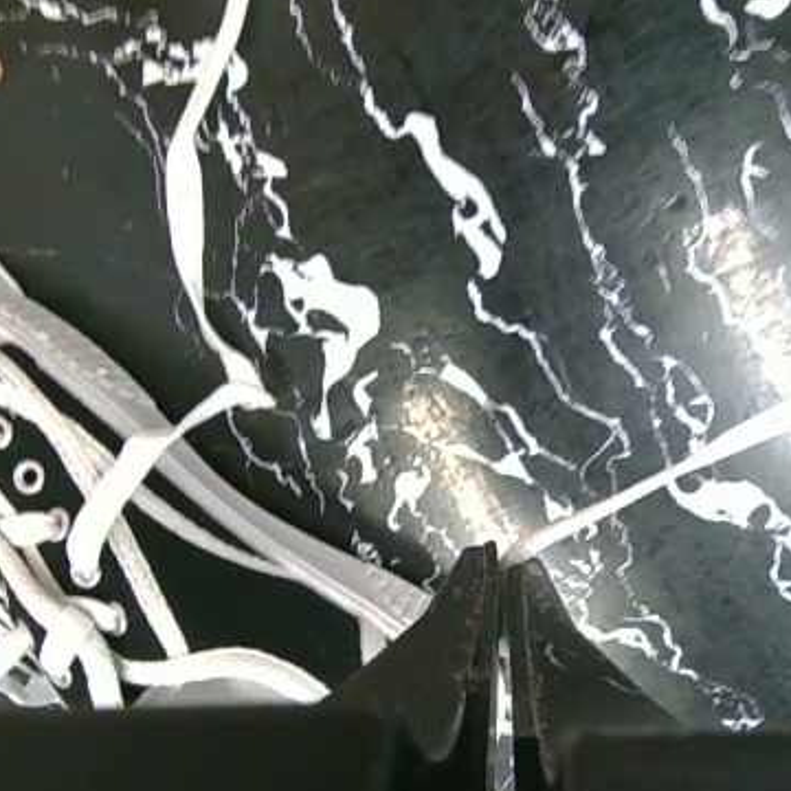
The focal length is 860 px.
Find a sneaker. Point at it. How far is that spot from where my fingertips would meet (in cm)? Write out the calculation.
Where the fingertips would meet: pixel (510, 574), depth ≈ 14.9 cm
Sneaker: pixel (3, 475), depth ≈ 22.6 cm
Forward = object depth − fingertip depth = 22.6 − 14.9 = 7.7 cm
Right of the fingertips ≈ -13.6 cm
Down from the fingertips ≈ -1.6 cm
Distance = √(forward² + right² + down²) = √(7.7² + (-13.6)² + (-1.6)²) = 15.7 cm
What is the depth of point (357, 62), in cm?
25.1
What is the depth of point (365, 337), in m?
0.270
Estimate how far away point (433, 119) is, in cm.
25.5
